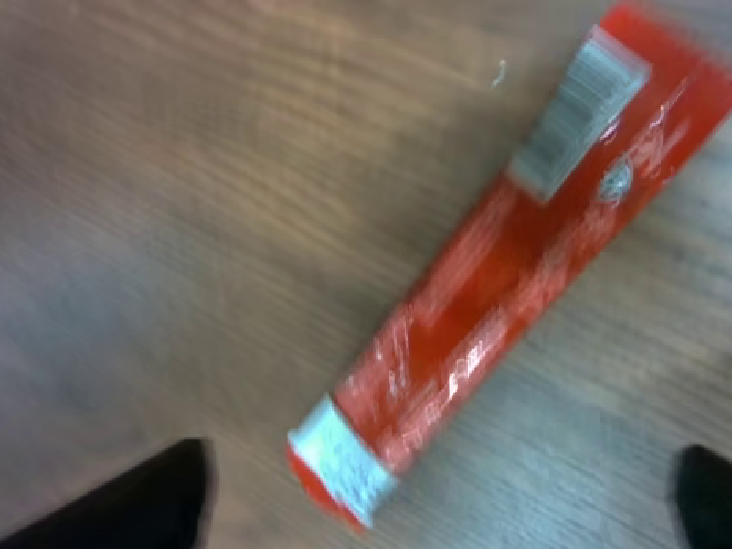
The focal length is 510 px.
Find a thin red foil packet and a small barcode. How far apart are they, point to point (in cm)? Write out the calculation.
Thin red foil packet: at (646, 95), depth ≈ 10.3 cm
Small barcode: at (603, 81), depth ≈ 10.5 cm
Offset in the image plane ≈ 0.9 cm
Depth offset = 10.5 − 10.3 = 0.2 cm
Straight-line distance = √(offset in the image plane² + depth offset²) = √(0.9² + 0.2²) = 0.9 cm
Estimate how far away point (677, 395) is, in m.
0.120
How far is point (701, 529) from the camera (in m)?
0.084
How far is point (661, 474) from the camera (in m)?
0.124
